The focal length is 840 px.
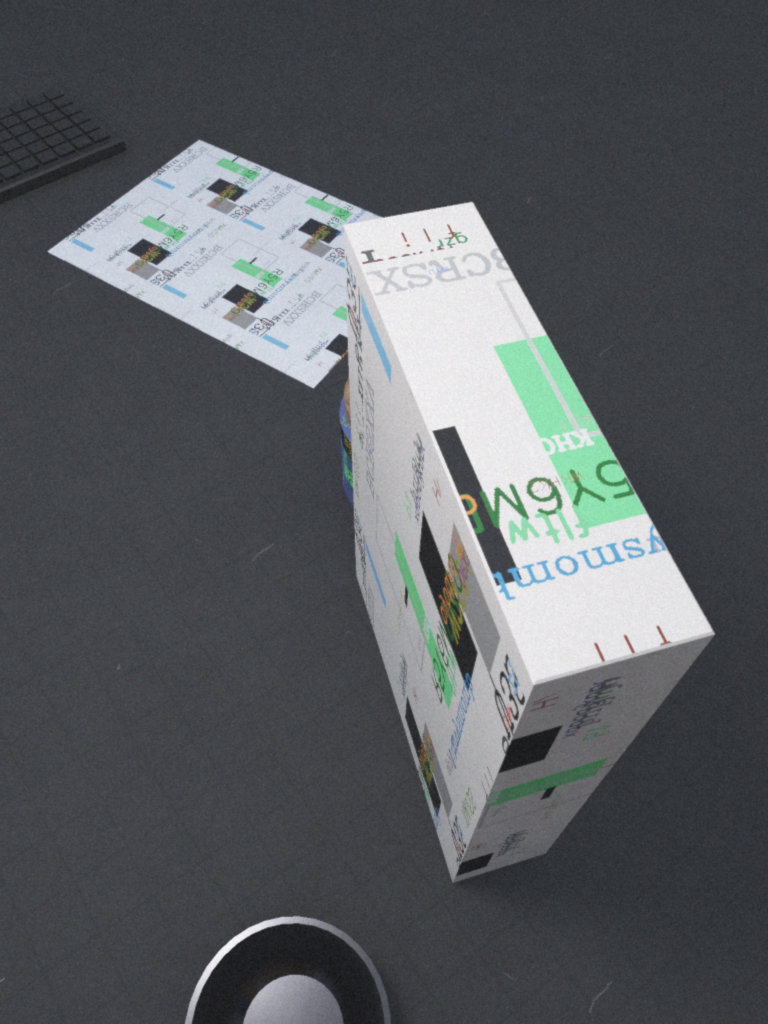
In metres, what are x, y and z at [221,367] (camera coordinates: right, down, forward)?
(-0.132, -0.117, 0.679)

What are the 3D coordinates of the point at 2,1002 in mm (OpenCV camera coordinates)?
(-196, 252, 430)

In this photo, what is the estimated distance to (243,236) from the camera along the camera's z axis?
77.1 centimetres

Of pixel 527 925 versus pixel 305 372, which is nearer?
pixel 527 925

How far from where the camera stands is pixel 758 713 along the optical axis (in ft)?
1.706

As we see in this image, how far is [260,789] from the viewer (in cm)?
49.1

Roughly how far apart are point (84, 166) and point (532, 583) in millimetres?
762

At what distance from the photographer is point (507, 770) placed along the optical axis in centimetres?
29.5

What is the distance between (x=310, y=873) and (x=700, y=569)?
0.326m

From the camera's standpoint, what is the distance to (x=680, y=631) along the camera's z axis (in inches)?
9.29

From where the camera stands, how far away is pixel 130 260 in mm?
751

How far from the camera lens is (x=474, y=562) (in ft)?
0.848

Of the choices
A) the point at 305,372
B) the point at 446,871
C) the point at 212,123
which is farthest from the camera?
the point at 212,123

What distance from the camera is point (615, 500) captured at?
0.261 meters

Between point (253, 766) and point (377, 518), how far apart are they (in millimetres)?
182

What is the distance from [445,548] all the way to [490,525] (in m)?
0.040

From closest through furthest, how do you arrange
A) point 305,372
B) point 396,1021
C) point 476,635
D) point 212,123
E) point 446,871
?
1. point 476,635
2. point 396,1021
3. point 446,871
4. point 305,372
5. point 212,123

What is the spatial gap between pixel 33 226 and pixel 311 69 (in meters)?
0.370

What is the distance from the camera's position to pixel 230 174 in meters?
0.823

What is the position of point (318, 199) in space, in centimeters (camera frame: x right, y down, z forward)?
(-6.3, -30.0, 80.2)

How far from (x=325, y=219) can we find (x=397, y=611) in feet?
1.593

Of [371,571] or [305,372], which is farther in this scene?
[305,372]
